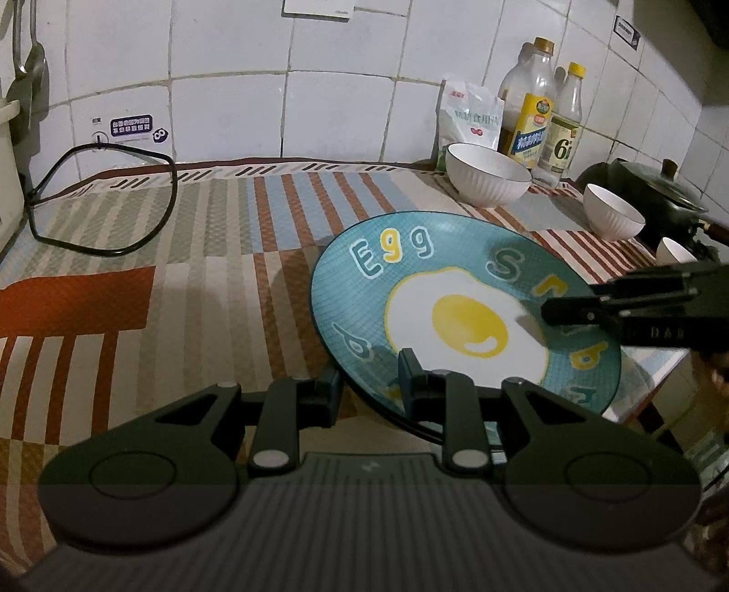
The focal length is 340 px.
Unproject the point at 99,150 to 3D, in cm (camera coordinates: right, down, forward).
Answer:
(-36.0, -17.5, 32.6)

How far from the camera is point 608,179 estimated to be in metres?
0.584

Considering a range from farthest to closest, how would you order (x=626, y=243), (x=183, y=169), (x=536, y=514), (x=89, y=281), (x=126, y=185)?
(x=626, y=243)
(x=183, y=169)
(x=126, y=185)
(x=89, y=281)
(x=536, y=514)

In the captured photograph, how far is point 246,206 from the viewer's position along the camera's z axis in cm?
33.8

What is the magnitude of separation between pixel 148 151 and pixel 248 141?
14.0 centimetres

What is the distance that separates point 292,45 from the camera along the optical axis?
1.128 ft

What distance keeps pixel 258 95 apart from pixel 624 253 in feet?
1.918

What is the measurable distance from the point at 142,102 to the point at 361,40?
0.294 meters

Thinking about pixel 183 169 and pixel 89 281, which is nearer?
pixel 89 281

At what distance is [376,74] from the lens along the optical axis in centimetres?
40.5

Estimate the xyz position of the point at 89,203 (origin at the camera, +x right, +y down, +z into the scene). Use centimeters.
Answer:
(-33.4, -9.2, 30.0)

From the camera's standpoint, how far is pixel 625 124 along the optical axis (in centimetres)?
59.7

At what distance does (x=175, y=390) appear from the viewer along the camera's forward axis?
176mm

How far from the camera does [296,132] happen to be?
1.406 ft

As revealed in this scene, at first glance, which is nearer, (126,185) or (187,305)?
(187,305)

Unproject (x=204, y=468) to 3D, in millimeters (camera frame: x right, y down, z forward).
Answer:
(-32, 37, 53)

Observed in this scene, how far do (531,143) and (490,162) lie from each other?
0.361ft

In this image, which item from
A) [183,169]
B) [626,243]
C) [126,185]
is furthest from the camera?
[626,243]

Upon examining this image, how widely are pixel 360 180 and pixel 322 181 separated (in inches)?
1.93

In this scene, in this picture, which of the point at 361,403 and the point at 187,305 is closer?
the point at 361,403

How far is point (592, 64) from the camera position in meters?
0.465

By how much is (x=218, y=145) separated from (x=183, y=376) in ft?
1.089

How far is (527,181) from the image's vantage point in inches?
14.98
